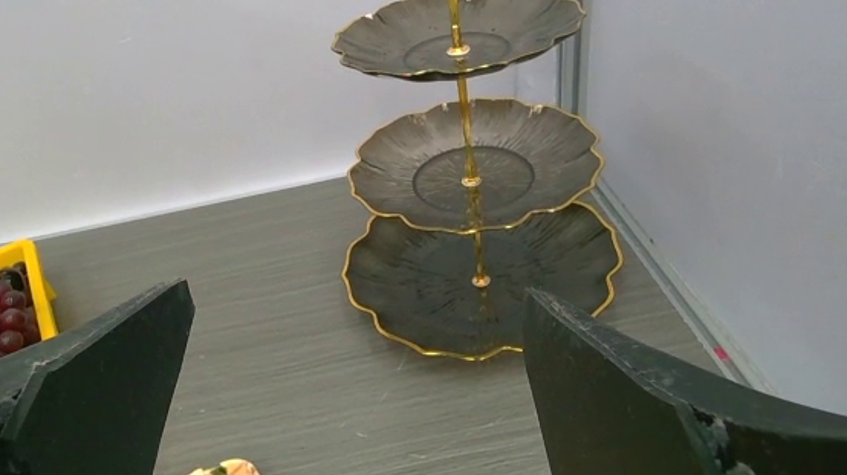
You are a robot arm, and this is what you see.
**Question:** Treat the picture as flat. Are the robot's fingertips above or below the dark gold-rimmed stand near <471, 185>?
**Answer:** below

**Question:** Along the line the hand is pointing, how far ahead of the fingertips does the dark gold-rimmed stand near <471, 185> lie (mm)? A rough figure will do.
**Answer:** around 263 mm

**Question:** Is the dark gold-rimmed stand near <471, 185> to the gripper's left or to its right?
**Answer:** right

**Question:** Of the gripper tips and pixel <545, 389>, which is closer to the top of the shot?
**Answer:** the gripper tips

